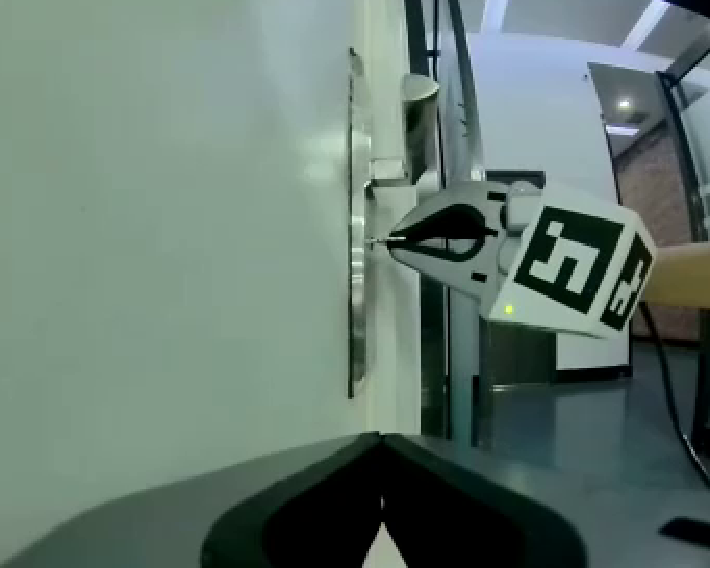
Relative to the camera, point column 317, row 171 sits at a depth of 19 centimeters.
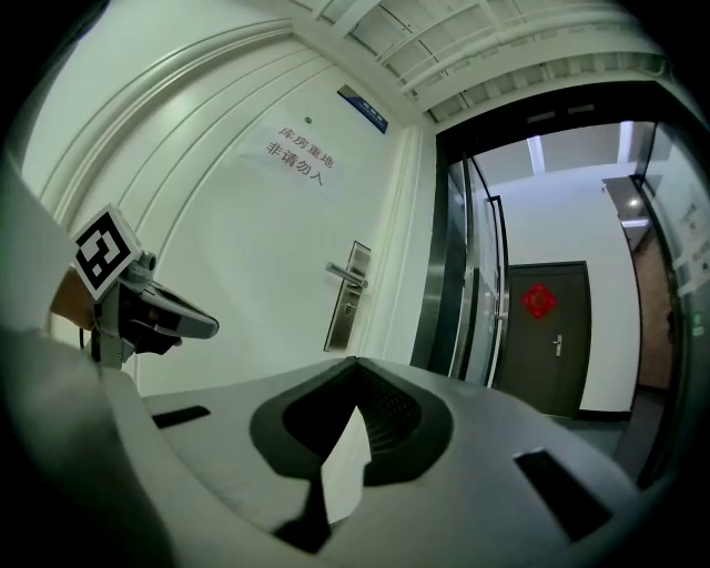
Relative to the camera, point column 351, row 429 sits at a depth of 43 centimeters.
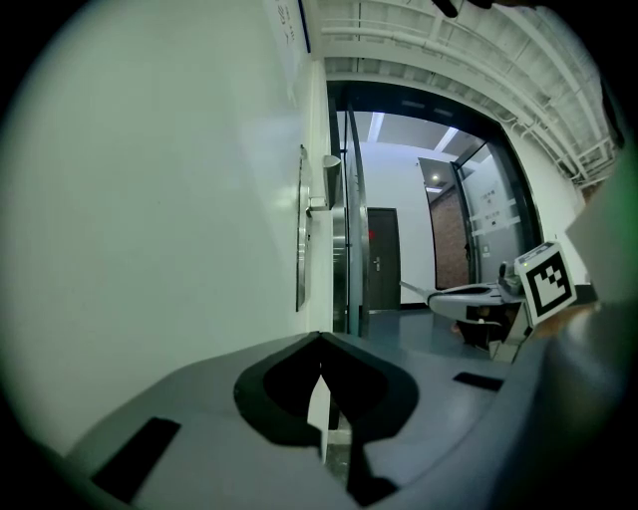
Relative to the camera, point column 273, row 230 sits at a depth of 16 centimeters.
